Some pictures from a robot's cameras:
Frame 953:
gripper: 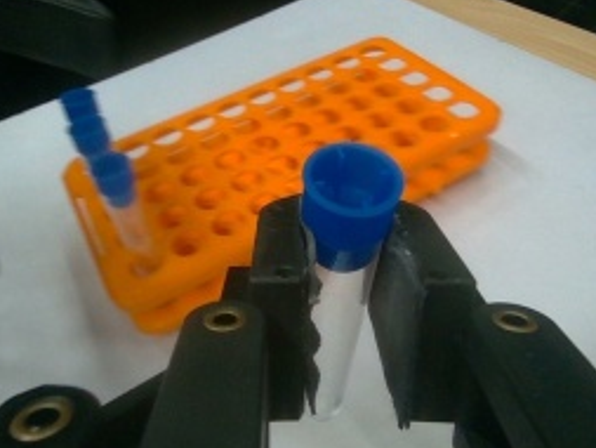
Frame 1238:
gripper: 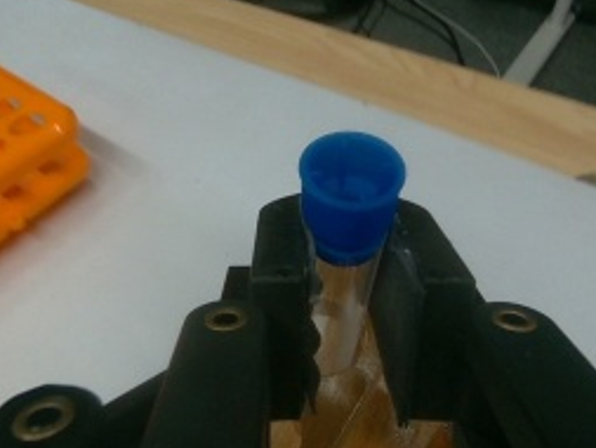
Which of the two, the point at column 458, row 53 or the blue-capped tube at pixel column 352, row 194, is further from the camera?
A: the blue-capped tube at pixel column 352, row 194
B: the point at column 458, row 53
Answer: B
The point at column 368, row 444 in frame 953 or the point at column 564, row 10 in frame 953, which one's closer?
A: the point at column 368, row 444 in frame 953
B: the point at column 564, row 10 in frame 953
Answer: A
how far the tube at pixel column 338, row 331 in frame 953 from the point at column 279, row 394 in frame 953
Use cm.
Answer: 1.9 cm
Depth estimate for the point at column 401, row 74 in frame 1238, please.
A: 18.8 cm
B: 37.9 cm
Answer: B
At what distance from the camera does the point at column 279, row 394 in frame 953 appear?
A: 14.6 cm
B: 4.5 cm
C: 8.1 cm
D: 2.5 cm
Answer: C
